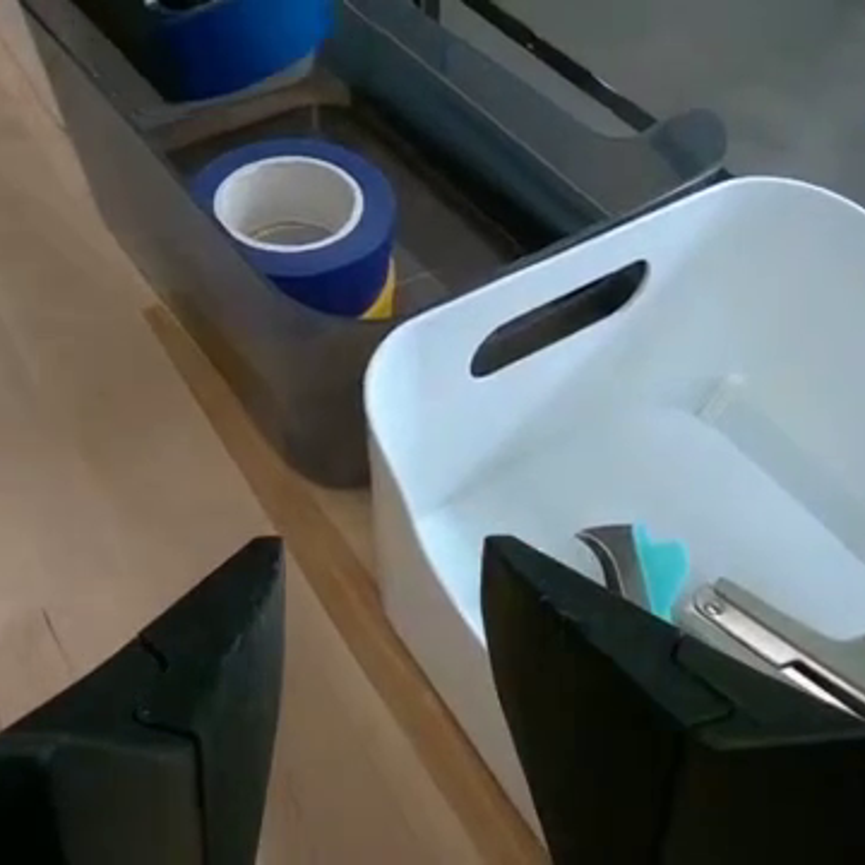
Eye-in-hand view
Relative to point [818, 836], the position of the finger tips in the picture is higher.
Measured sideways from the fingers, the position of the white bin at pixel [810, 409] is 125 mm to the right.
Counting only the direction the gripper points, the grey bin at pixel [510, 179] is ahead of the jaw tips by 208 mm.
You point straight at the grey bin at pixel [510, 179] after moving 58 mm to the right and 43 mm up.
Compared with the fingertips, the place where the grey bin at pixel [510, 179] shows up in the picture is higher.
